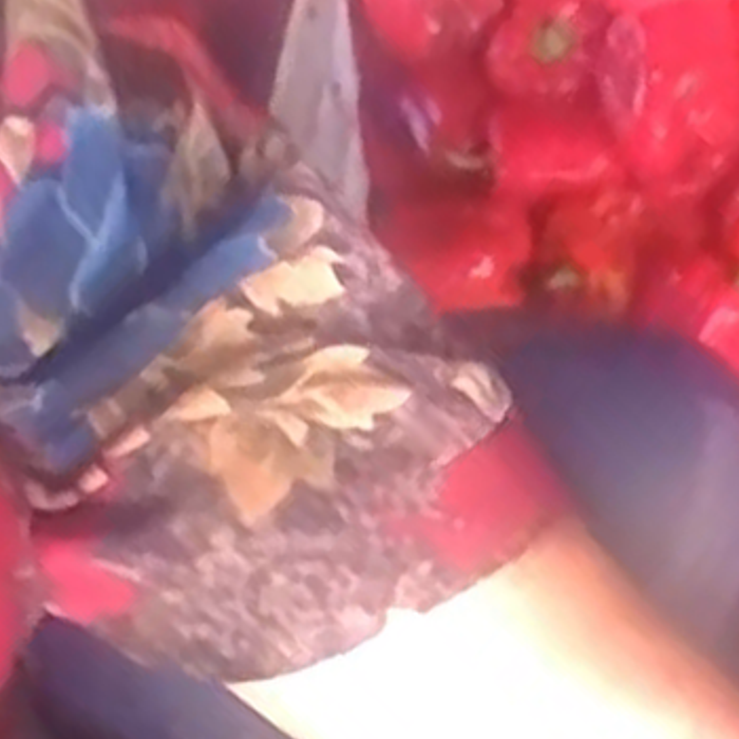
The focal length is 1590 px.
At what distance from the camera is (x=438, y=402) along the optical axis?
0.341 metres

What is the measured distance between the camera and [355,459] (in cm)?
33.2

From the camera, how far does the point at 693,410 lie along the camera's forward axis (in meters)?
0.401

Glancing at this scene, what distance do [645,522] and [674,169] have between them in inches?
23.16

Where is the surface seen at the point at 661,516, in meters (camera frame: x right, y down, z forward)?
(0.073, 0.037, 0.395)

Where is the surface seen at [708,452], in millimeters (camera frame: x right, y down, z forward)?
(85, 21, 397)

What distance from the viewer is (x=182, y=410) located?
1.065ft

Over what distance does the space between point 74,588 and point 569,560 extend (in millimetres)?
107

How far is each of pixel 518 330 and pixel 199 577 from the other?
121 millimetres

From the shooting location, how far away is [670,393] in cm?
40.3

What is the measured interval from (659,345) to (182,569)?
0.481ft

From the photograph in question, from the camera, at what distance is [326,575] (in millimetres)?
329

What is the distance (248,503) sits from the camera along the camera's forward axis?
32.8 cm

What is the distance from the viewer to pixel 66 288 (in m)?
0.295

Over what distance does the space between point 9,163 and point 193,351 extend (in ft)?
0.220

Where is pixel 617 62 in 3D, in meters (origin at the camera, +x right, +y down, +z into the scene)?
(0.151, -0.186, 0.981)

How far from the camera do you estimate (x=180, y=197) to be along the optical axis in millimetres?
337
